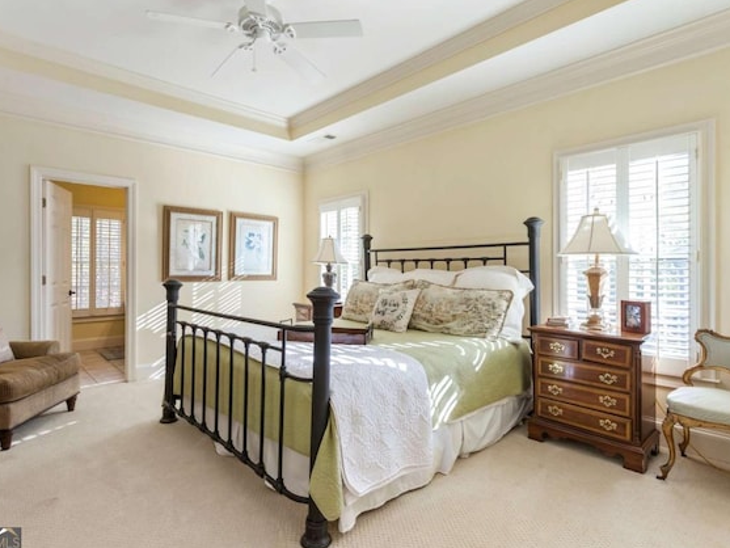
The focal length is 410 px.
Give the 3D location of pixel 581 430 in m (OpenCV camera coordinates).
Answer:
(1.39, 1.01, 2.65)

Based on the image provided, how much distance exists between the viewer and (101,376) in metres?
4.44

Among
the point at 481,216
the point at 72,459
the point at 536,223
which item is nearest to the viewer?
the point at 72,459

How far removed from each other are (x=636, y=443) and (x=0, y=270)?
5.01 meters

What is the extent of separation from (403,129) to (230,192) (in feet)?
7.27

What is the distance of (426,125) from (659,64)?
6.32ft

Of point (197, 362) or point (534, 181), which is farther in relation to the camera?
point (534, 181)

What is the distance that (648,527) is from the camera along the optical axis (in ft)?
6.20

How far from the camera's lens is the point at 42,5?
2630 millimetres

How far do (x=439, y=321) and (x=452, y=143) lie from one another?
184cm

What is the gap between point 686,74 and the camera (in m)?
2.67

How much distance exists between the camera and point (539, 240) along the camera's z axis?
3.25 meters

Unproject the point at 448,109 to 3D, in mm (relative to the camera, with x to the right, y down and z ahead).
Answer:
(791, -1550, 3872)

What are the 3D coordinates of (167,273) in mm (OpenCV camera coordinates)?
(-2173, -7, 4461)

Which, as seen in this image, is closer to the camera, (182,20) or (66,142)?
(182,20)

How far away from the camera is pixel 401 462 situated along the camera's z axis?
6.54 ft

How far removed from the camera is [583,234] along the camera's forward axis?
272cm

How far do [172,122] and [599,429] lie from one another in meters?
4.57

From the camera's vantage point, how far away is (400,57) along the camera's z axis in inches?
131

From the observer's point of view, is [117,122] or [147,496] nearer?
[147,496]

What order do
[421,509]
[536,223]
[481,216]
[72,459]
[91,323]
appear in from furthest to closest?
[91,323], [481,216], [536,223], [72,459], [421,509]

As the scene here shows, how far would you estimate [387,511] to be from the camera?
1988mm

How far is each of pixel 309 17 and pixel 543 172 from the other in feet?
6.93
